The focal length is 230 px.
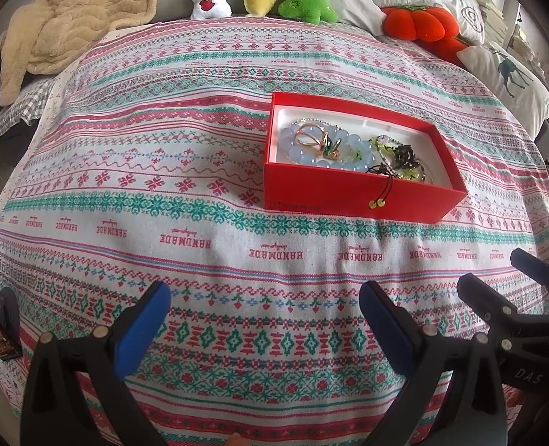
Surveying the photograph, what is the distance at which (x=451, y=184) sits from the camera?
161mm

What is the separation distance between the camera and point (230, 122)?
22.1cm

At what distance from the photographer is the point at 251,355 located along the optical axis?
0.12 meters

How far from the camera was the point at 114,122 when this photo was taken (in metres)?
0.21

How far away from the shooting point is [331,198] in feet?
0.55

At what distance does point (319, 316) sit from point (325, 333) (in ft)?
0.04

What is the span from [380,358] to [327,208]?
0.412 ft

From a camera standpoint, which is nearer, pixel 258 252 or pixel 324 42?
pixel 258 252

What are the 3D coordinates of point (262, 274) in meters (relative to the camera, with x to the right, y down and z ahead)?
(-0.008, 0.037, 0.160)

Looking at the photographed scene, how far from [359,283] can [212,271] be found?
0.368 feet

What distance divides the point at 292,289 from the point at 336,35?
0.46 meters

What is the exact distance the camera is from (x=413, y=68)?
0.31 metres

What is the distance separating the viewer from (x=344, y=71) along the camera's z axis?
0.29 metres

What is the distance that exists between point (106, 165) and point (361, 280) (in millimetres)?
250

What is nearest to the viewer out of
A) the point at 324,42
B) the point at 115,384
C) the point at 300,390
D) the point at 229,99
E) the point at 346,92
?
the point at 115,384

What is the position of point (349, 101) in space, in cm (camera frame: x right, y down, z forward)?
(7.2, -11.3, 18.1)

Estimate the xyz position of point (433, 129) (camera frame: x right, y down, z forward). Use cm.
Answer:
(17.3, -9.9, 18.2)

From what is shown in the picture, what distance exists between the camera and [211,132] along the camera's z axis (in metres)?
0.21

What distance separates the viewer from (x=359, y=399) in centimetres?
11.3

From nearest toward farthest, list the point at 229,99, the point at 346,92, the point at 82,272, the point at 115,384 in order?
the point at 115,384, the point at 82,272, the point at 229,99, the point at 346,92

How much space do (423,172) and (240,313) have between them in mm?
200

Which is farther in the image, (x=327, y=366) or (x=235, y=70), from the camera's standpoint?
(x=235, y=70)
